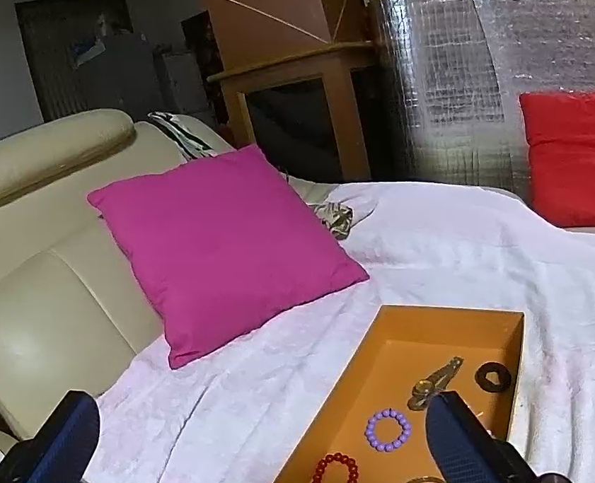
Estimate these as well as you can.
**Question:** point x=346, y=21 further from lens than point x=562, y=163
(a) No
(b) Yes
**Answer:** b

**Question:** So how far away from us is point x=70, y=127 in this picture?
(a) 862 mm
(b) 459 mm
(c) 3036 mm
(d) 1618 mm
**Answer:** a

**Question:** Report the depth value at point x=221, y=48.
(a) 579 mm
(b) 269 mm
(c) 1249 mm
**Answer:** c

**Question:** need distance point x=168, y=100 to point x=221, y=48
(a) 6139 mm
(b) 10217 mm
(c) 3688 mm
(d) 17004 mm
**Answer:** c

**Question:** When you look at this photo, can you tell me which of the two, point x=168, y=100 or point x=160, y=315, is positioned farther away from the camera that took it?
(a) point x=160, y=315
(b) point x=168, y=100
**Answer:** b

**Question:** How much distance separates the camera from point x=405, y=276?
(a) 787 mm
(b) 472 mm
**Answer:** a

